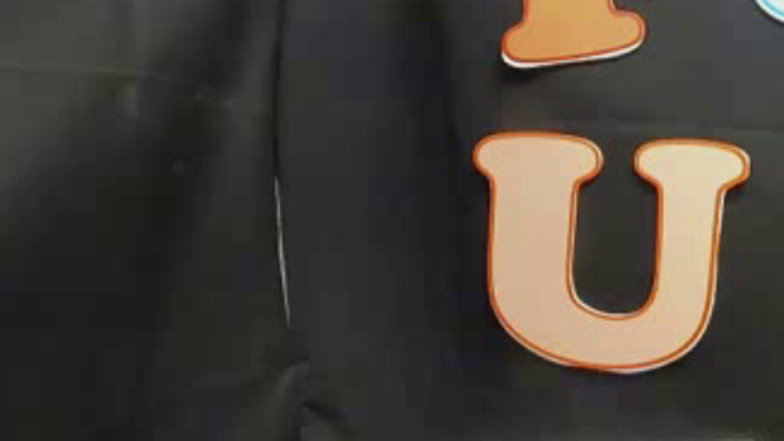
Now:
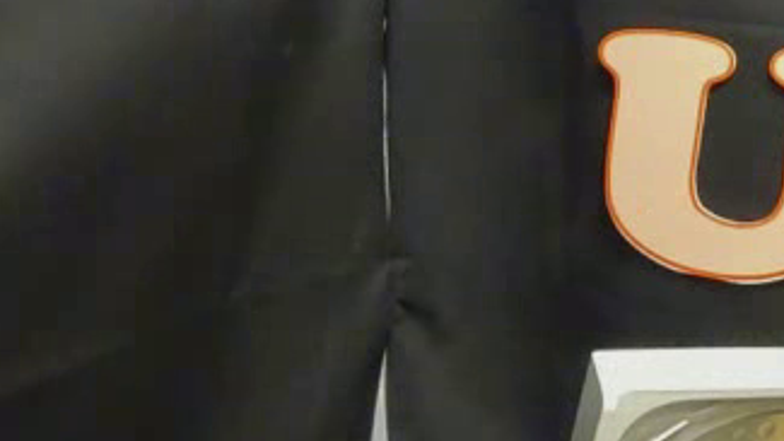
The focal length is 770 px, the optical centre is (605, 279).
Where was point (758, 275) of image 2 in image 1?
[638, 364]
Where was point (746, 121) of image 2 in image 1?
[615, 217]
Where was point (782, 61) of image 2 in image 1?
[646, 156]
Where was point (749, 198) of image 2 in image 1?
[623, 291]
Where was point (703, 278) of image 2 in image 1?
[586, 369]
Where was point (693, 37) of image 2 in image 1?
[561, 137]
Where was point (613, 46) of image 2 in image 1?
[487, 151]
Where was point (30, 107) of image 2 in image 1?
out of view
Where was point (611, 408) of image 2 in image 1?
out of view
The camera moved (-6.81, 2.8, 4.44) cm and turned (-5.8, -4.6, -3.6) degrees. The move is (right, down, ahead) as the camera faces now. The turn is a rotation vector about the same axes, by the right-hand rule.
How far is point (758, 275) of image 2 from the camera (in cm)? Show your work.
Match in image 1: (638, 364)
Lens distortion: too large to triangulate
Depth ~ 87.5 cm
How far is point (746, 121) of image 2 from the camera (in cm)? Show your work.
Match in image 1: (615, 217)
Lens distortion: too large to triangulate
Depth ~ 84.5 cm
